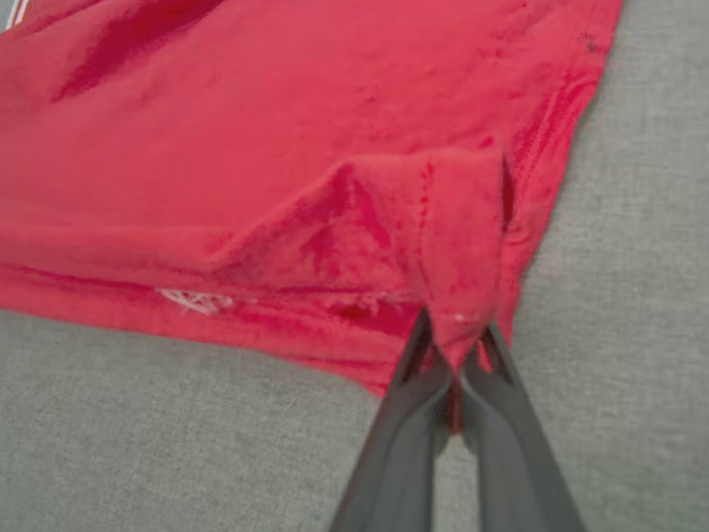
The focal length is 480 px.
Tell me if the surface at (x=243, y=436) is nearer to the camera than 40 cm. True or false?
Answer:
True.
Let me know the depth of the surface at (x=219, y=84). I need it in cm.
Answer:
27.2 cm.
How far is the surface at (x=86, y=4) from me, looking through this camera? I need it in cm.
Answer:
36.2 cm.
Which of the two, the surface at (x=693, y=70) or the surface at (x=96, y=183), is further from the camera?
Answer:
The surface at (x=96, y=183).
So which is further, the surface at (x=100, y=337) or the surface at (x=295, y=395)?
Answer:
The surface at (x=100, y=337).
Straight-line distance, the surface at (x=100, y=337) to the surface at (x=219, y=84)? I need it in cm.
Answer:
14.0 cm.
